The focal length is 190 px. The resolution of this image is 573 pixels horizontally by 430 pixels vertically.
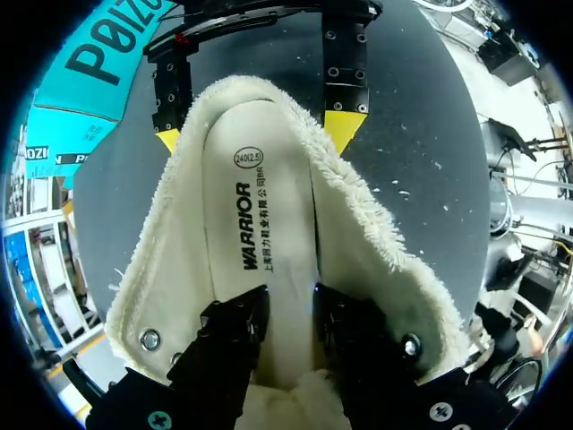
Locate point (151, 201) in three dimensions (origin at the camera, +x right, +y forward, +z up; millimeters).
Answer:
(-127, 137, 17)

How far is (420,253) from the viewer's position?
4.40 inches

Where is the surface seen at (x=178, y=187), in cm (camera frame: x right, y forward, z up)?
(-5.5, 8.0, 1.6)

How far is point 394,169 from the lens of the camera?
10.8 centimetres

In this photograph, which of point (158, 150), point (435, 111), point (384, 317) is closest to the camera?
point (384, 317)

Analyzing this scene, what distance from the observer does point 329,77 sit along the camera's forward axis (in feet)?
0.216

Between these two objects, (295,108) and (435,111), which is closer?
(295,108)

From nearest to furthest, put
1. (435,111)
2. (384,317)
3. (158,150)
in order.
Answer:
(384,317) → (435,111) → (158,150)

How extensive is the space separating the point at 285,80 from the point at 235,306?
146mm

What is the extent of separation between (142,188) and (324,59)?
0.179 meters

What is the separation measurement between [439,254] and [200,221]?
167mm

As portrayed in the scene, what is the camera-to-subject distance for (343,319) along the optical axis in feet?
0.236

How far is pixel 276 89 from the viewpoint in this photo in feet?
0.237

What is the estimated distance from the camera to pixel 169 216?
2.94 inches

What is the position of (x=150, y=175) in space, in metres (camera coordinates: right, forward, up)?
(-0.128, 0.134, 0.041)

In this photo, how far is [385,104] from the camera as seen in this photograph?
101 mm

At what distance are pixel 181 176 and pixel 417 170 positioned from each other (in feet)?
0.469

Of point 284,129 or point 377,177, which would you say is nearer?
point 284,129

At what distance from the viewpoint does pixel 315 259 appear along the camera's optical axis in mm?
103

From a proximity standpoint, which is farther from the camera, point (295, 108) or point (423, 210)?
point (423, 210)

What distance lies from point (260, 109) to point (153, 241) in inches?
3.20

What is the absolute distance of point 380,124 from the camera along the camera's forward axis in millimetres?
104
